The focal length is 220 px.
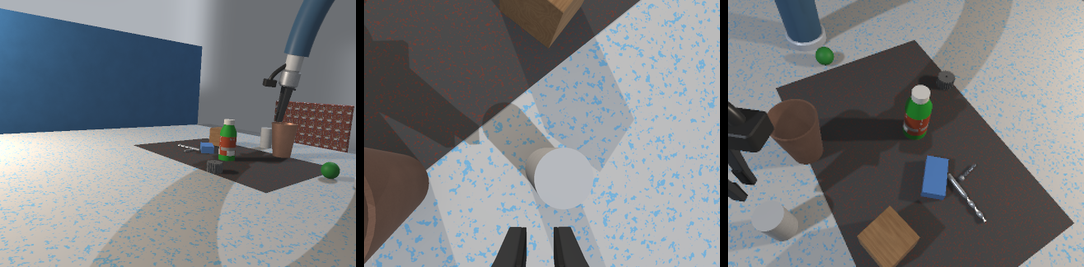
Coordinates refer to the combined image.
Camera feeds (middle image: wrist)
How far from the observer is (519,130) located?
21.5 cm

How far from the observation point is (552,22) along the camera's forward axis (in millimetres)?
183

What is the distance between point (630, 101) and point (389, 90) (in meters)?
0.237

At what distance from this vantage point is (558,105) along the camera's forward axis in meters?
0.223

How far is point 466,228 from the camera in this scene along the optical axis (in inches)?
7.93

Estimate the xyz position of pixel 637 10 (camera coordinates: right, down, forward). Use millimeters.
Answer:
(107, -137, 245)

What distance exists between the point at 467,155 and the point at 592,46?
0.171m

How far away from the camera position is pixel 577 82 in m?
0.228

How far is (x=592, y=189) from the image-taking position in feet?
0.731

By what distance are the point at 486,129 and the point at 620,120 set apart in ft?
0.459

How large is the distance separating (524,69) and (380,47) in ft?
0.435

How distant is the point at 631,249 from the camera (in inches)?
8.87

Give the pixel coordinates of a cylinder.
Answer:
(559,176)

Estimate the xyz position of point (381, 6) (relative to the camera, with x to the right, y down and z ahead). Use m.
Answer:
(-0.148, -0.117, 0.202)

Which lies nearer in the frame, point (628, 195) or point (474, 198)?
point (474, 198)

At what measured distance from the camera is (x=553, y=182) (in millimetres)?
146

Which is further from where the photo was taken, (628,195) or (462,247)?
(628,195)
